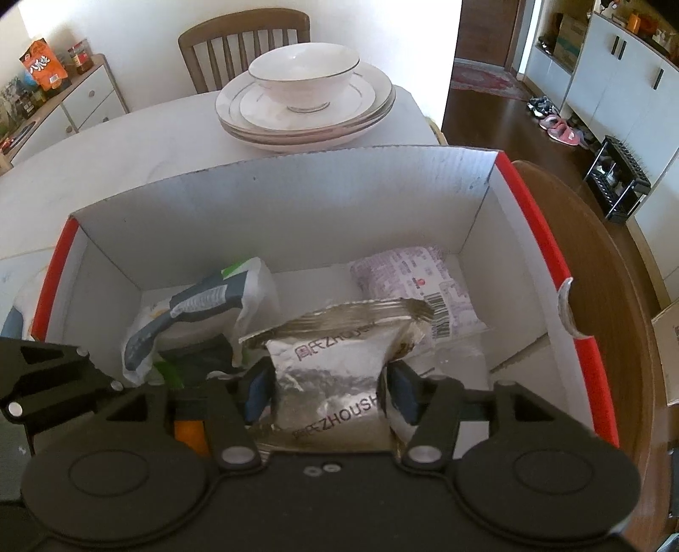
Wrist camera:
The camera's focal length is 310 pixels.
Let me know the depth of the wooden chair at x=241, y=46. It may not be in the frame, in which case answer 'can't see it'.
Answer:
80.3 cm
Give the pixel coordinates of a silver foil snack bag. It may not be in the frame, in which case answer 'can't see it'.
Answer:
x=335, y=364
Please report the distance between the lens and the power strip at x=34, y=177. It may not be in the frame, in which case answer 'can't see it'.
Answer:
can't see it
